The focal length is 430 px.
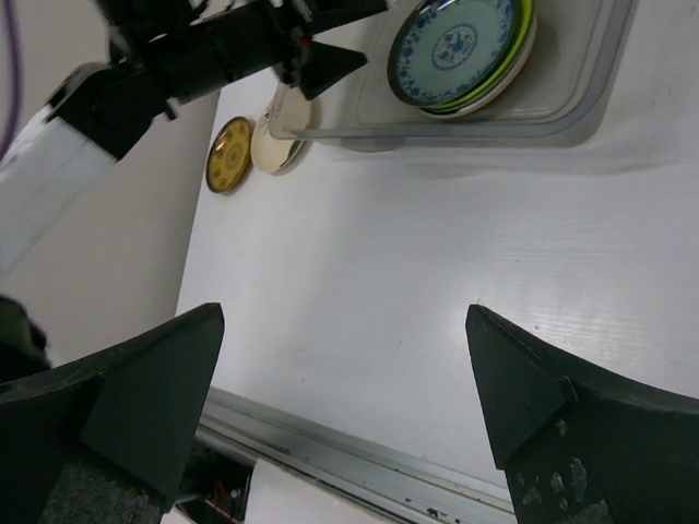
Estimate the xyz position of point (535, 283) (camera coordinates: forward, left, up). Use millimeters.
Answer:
(375, -155, -21)

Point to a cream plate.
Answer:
(279, 149)

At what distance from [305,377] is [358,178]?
0.266 meters

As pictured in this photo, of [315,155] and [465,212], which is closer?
[465,212]

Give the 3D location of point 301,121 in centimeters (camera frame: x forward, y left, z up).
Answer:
(66.2, 8.9, 21.2)

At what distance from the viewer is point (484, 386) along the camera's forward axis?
128 mm

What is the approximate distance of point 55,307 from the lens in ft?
2.438

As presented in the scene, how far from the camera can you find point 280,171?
0.689 metres

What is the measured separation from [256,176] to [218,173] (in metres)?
0.134

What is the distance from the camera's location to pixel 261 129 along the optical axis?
74.4cm

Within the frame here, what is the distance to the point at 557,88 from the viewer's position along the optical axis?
39.8 centimetres

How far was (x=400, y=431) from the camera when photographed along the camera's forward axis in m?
0.439

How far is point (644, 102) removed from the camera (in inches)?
13.59

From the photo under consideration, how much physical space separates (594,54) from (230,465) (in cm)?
65.5

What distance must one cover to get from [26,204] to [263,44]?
236 millimetres

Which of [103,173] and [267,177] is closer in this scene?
[103,173]

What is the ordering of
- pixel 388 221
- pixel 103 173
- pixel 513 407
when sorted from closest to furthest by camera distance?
pixel 513 407 < pixel 103 173 < pixel 388 221

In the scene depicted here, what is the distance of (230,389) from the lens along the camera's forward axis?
25.97 inches
